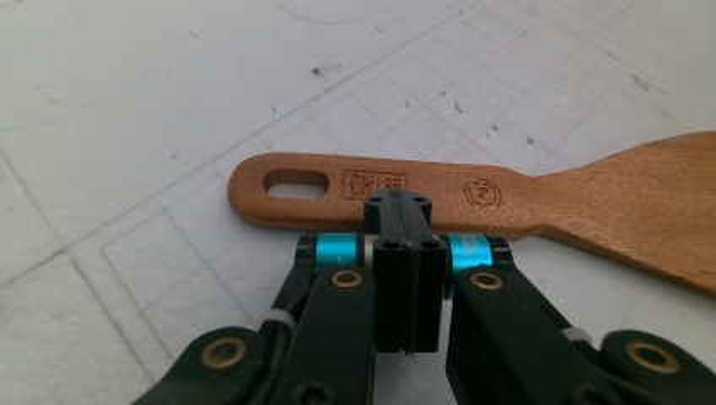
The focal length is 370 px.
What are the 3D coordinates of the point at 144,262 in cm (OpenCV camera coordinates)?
(-6.1, 1.7, 10.4)

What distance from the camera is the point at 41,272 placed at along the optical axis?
0.100 meters

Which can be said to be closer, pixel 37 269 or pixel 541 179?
pixel 37 269

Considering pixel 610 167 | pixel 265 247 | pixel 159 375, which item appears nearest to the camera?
pixel 159 375

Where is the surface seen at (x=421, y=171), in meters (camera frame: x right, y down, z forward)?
(0.019, -0.010, 0.113)

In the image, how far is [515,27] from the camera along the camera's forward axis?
0.182m

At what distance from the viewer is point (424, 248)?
70mm

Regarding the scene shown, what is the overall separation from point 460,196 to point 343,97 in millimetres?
65

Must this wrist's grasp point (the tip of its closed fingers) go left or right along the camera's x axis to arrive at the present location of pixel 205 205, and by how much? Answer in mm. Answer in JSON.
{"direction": "left", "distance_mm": 58}

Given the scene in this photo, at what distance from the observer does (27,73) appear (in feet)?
0.453

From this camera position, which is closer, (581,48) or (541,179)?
(541,179)

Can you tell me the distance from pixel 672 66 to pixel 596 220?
117 millimetres

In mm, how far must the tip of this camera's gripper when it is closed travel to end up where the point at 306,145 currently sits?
43

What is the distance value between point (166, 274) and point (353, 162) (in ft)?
0.209

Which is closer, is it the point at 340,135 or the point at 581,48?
the point at 340,135

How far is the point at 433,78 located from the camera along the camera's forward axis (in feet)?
0.511

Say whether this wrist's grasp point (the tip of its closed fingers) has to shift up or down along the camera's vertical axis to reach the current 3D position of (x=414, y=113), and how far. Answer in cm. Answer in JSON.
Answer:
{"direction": "up", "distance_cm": 4.2}

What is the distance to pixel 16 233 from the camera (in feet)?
0.345

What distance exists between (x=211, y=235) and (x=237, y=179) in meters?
0.019

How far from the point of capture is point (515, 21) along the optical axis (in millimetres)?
185

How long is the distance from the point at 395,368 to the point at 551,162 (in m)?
0.095

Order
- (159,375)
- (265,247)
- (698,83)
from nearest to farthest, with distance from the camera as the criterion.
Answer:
(159,375) < (265,247) < (698,83)

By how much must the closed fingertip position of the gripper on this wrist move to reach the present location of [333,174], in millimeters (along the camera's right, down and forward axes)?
(-17, -16, 0)

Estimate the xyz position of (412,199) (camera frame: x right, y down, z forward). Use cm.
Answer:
(1.4, -0.1, 9.4)

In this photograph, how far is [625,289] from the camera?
0.113 metres

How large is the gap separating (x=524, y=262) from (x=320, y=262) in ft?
0.236

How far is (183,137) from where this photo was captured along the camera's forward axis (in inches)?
5.05
